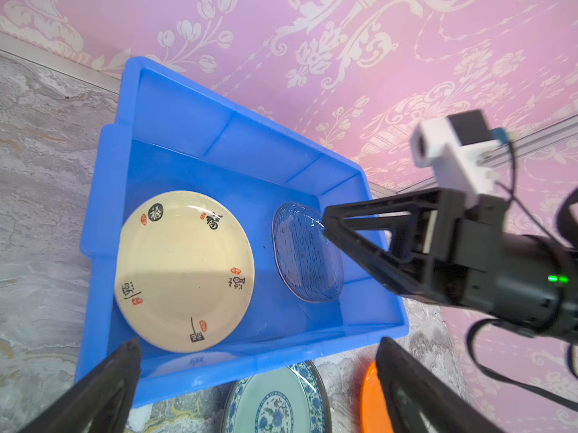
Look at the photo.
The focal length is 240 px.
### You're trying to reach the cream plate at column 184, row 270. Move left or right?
left

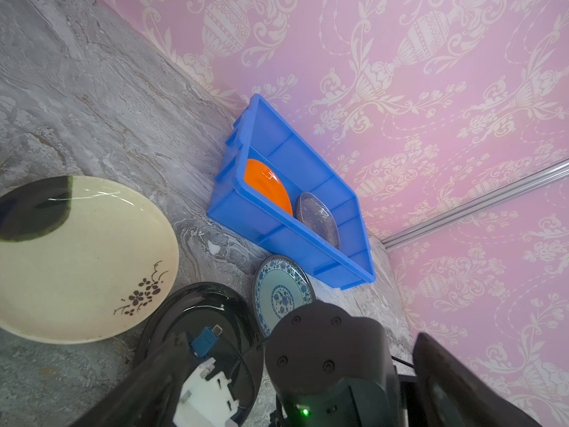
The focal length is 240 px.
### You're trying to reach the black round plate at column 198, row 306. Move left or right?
left

